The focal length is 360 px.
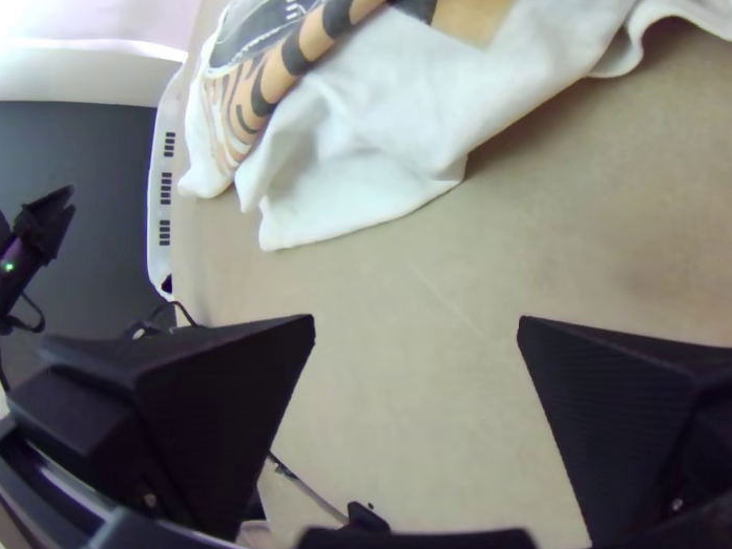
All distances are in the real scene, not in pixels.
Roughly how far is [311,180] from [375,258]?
7.0 cm

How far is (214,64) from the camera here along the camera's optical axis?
0.235 metres

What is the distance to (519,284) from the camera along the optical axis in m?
0.145

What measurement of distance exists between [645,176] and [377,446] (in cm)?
22.7

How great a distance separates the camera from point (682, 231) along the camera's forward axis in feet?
0.297

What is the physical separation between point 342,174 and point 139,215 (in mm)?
1523

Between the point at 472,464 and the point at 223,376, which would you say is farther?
the point at 472,464

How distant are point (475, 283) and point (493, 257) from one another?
16 millimetres

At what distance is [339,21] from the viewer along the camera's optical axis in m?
0.127

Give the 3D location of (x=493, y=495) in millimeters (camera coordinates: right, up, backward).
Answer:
(65, -127, -166)

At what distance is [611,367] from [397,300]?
0.146 meters

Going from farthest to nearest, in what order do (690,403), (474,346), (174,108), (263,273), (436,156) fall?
(174,108) > (263,273) > (474,346) > (436,156) > (690,403)

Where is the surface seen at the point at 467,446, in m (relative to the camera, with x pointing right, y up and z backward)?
(0.052, -0.096, -0.176)

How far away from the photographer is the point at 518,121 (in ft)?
0.441

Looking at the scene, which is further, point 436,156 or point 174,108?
point 174,108

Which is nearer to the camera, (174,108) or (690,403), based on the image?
(690,403)

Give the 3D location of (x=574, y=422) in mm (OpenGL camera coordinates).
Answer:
(49, -38, -73)

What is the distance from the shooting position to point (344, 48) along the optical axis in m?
0.140

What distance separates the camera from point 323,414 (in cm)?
27.9

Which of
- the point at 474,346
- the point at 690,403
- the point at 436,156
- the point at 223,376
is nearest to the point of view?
the point at 690,403

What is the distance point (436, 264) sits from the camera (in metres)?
0.178

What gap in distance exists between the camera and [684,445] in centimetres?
3.5

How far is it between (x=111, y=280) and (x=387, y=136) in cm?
161.2
